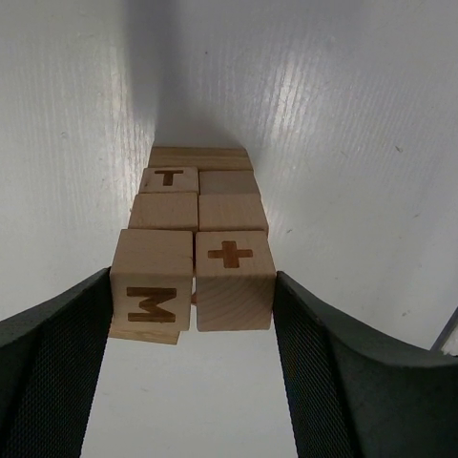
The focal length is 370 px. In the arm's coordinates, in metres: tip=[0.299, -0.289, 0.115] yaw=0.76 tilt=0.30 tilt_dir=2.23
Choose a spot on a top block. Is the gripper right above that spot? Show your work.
Top block: pixel (166, 178)
Spot straight below the gripper: (191, 275)
Offset right in the image ≈ -0.014 m
Offset up in the image ≈ 0.013 m
Image right, in the arm's axes = (cos(yaw), sin(yaw)) = (cos(0.76), sin(0.76)) = (0.725, 0.689)
Image up, in the arm's axes = (-sin(yaw), cos(yaw)) = (-0.689, 0.725)
Move = offset right × image right + offset up × image up = -0.014 × (0.725, 0.689) + 0.013 × (-0.689, 0.725) = (-0.019, 0.000) m
Target = tip + move = (0.299, -0.289) + (-0.019, 0.000) = (0.280, -0.289) m
Distance to move = √((-0.019)² + 0.000²) = 0.019 m
Lined up (within 0.02 m)? 0.019 < 0.02, so yes
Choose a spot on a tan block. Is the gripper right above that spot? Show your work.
Tan block: pixel (234, 262)
Spot straight below the gripper: (191, 275)
Offset right in the image ≈ 0.015 m
Offset up in the image ≈ 0.010 m
Image right, in the arm's axes = (cos(yaw), sin(yaw)) = (cos(0.76), sin(0.76)) = (0.725, 0.689)
Image up, in the arm's axes = (-sin(yaw), cos(yaw)) = (-0.689, 0.725)
Move = offset right × image right + offset up × image up = 0.015 × (0.725, 0.689) + 0.010 × (-0.689, 0.725) = (0.004, 0.018) m
Target = tip + move = (0.299, -0.289) + (0.004, 0.018) = (0.303, -0.271) m
Distance to move = √(0.004² + 0.018²) = 0.018 m
Lined up (within 0.02 m)? 0.018 < 0.02, so yes
